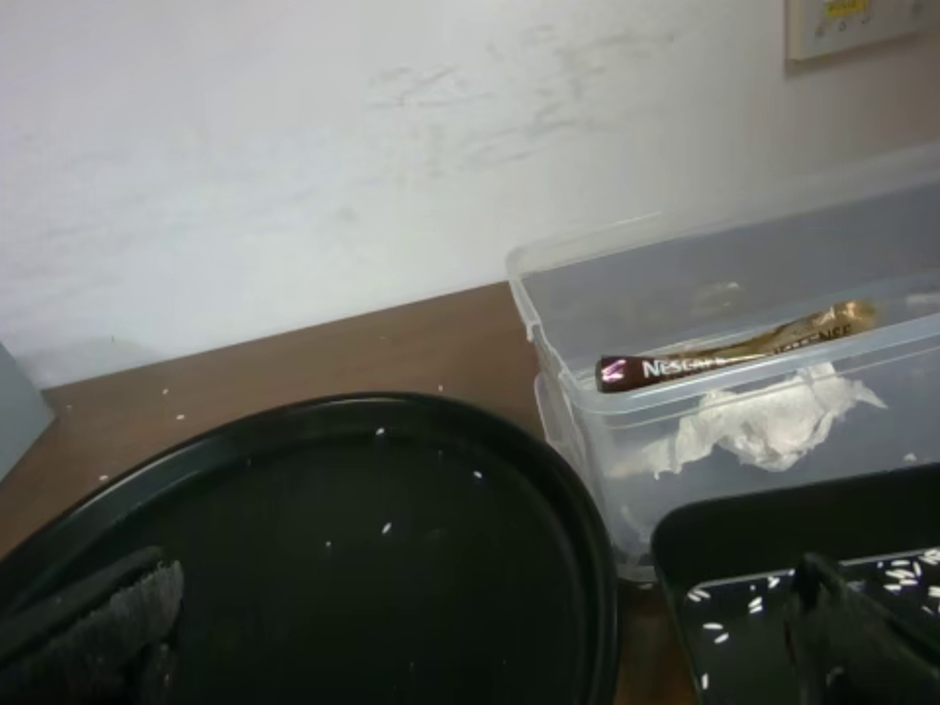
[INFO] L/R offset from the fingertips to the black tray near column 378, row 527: left: 5.8 centimeters
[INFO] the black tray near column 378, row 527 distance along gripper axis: 21.2 centimeters
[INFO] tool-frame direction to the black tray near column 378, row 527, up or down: down
